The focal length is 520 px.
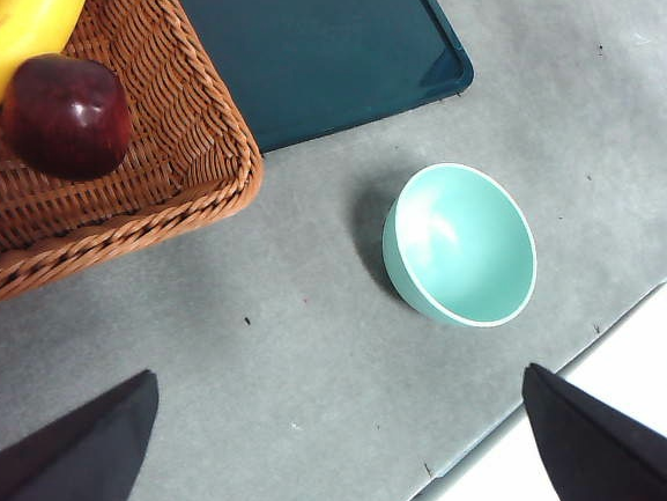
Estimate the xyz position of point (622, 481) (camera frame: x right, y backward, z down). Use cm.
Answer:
(4.7, -8.4, 3.7)

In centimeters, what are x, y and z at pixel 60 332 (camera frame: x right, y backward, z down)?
(-14.9, -29.1, 4.5)

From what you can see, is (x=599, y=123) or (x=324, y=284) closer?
(x=324, y=284)

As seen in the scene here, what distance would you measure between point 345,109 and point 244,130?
0.139m

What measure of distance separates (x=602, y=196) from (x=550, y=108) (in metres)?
0.105

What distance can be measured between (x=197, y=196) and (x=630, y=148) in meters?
0.504

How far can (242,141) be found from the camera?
11.88 inches

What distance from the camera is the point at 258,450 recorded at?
12.36 inches

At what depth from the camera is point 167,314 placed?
1.042 feet

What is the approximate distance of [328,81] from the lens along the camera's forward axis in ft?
1.392

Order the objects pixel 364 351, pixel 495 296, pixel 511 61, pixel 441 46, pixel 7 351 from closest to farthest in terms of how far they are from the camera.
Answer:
pixel 7 351 → pixel 364 351 → pixel 495 296 → pixel 441 46 → pixel 511 61

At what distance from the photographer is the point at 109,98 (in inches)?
10.88

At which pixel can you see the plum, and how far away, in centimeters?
(68, 117), 26.3 centimeters

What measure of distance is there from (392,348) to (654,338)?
28.7cm

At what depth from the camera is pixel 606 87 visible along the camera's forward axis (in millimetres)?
600

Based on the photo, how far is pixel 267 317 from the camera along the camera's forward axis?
1.124ft

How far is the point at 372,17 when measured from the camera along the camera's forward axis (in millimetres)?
470

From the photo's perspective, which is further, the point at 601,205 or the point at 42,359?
the point at 601,205
